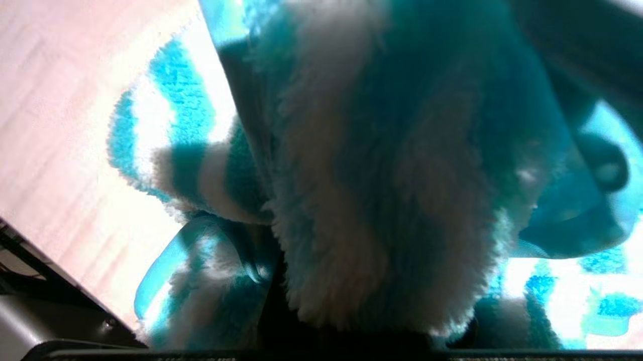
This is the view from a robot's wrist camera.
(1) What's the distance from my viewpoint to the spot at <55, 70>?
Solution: That's 142 mm.
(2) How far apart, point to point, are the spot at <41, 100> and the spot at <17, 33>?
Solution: About 30 mm, straight-line.
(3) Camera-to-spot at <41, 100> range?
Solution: The spot at <41, 100> sits about 142 mm away.
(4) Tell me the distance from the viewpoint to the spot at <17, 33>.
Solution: Around 141 mm.
